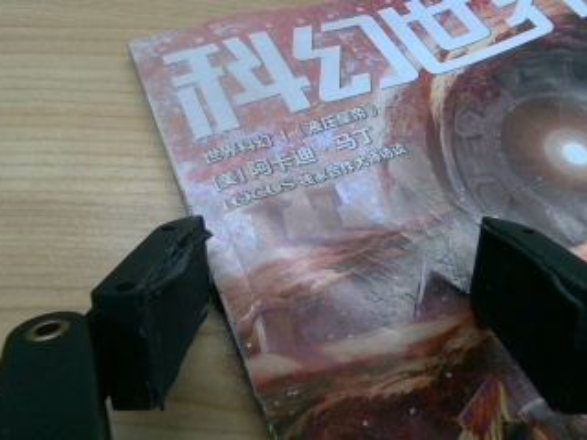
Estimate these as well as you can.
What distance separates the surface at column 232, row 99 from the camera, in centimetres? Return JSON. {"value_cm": 12.3}
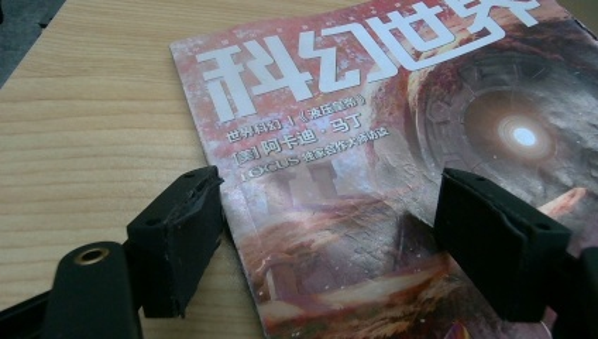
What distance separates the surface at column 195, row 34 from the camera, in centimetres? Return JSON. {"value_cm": 15.3}
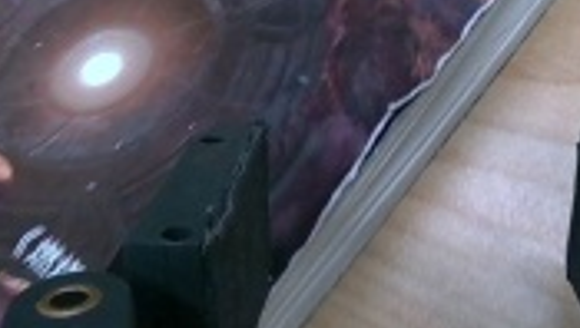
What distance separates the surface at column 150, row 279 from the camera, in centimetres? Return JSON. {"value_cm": 7.2}
